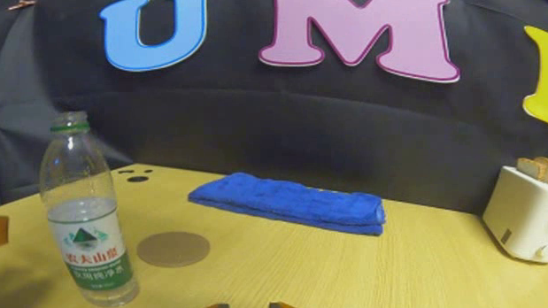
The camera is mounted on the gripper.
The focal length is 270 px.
What depth would a depth sensor at the camera report for point (327, 73)? -> around 50.4 cm
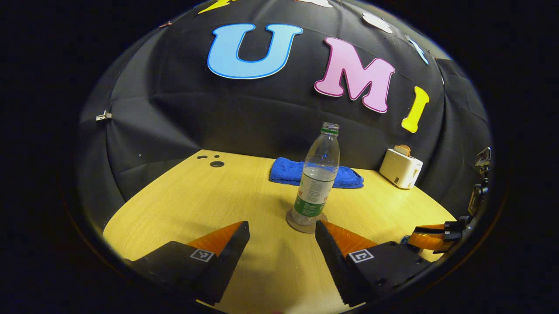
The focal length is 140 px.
What depth would a depth sensor at the camera report for point (201, 98)? -> around 38.1 cm
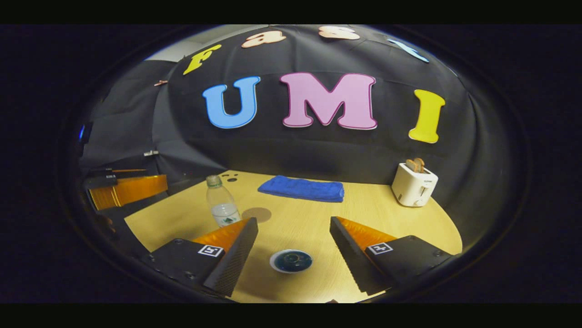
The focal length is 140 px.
What depth would a depth sensor at the camera report for point (330, 256)? -> around 27.4 cm
